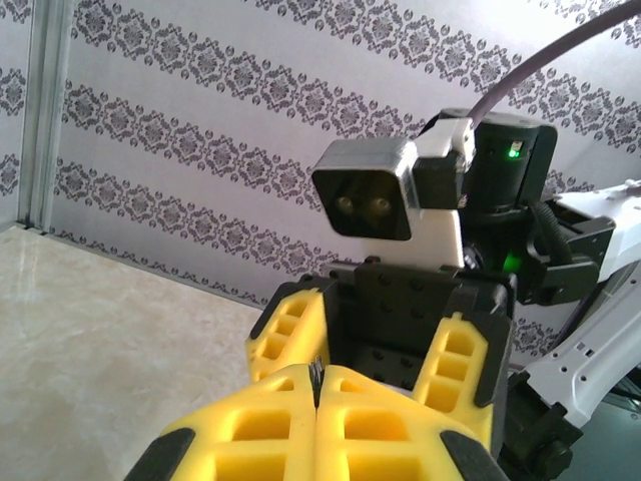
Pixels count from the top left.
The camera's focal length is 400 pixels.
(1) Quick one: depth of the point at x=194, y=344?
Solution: around 53.4 centimeters
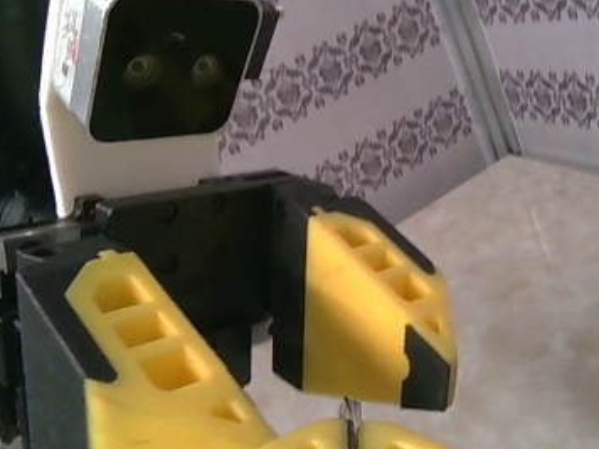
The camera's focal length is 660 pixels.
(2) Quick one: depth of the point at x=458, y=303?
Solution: around 63.0 centimeters
